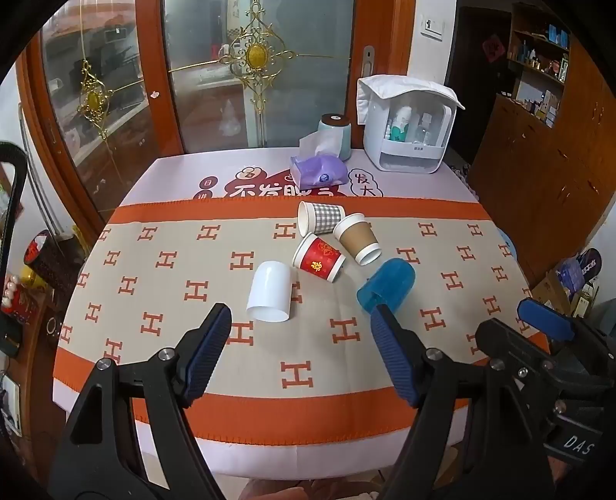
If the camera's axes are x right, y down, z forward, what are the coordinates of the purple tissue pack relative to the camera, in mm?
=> (43, -190, 624)
